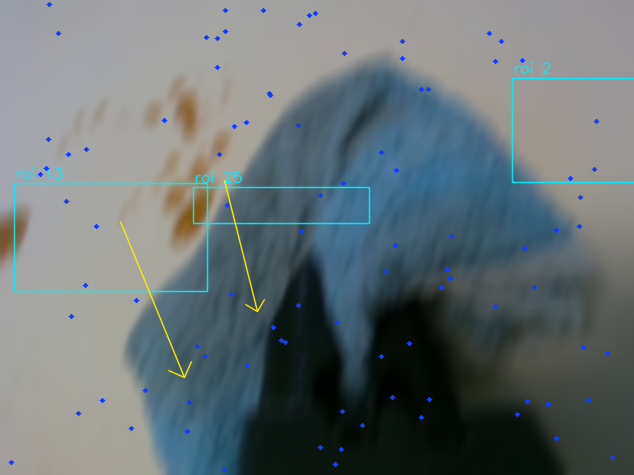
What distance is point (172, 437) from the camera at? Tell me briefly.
About 10.4 cm.
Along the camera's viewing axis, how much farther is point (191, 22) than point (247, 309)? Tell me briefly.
Roughly 12.1 cm.
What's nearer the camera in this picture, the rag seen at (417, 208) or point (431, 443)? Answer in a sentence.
I'd say point (431, 443).
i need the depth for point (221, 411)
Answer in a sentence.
It's roughly 10.2 cm from the lens.
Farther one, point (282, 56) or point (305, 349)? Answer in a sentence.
My answer is point (282, 56).
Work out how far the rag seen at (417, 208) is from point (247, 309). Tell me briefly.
Close to 5.6 cm.
